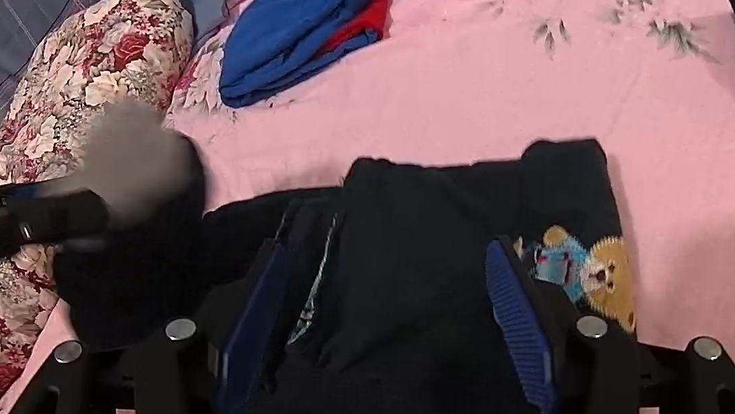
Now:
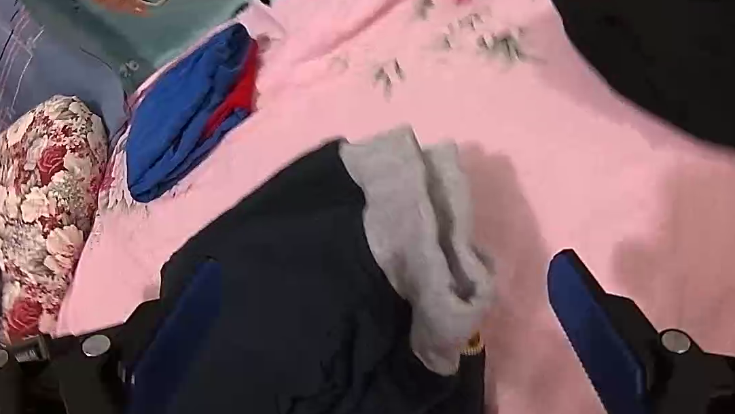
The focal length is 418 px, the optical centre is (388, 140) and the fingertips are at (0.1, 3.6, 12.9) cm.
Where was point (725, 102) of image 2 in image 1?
out of view
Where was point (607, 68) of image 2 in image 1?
out of view
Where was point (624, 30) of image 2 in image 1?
out of view
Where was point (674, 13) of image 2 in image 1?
out of view
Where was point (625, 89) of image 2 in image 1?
out of view
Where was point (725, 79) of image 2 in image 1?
out of view
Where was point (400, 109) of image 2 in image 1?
[564, 71]
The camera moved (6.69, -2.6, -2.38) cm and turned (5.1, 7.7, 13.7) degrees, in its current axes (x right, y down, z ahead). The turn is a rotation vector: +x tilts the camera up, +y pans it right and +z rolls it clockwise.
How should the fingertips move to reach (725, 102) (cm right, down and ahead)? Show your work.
Match in image 1: out of view, so can't triangulate
Depth: about 15.4 cm
Right of the camera: about 16.4 cm
Down from the camera: about -1.8 cm
From the fingertips = (right, down, depth) - fingertips = (16.4, -1.8, 15.4) - (0.1, 3.6, 12.9) = (16.3, -5.4, 2.5) cm
If I closed now, would that point be between the fingertips? no
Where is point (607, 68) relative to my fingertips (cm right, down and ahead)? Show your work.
Match in image 1: out of view, so can't triangulate
Depth: about 22.1 cm
Right of the camera: about 13.0 cm
Down from the camera: about -4.3 cm
From the fingertips = (right, down, depth) - fingertips = (13.0, -4.3, 22.1) - (0.1, 3.6, 12.9) = (12.9, -7.9, 9.2) cm
If I closed now, would that point be between the fingertips? no
